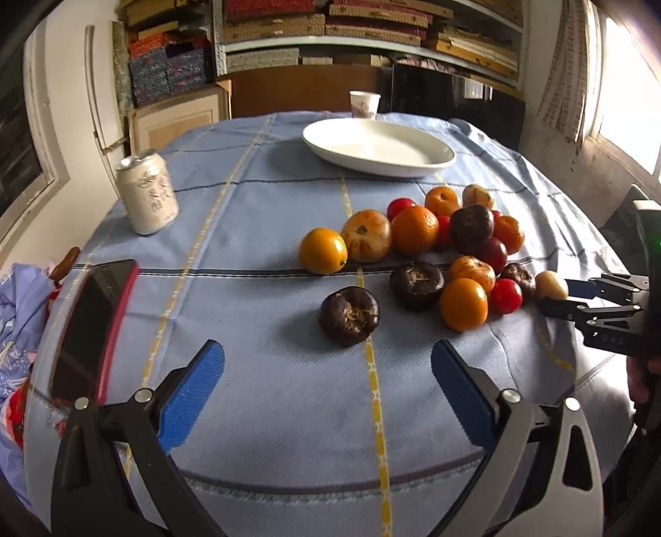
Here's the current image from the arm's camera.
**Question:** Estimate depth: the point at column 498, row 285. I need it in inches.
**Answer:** Roughly 6.9 inches from the viewpoint.

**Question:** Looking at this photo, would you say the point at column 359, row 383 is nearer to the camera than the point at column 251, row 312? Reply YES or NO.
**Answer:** YES

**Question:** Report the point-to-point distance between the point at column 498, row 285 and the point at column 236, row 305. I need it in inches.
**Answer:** Roughly 8.4 inches in a straight line.

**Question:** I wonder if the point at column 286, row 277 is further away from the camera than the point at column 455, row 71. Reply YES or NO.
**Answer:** NO

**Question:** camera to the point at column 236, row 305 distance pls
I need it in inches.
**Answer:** Looks like 7.4 inches.

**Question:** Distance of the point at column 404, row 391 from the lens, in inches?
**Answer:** I'd estimate 5.5 inches.

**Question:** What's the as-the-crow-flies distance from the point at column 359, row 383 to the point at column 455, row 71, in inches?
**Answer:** My estimate is 71.5 inches.

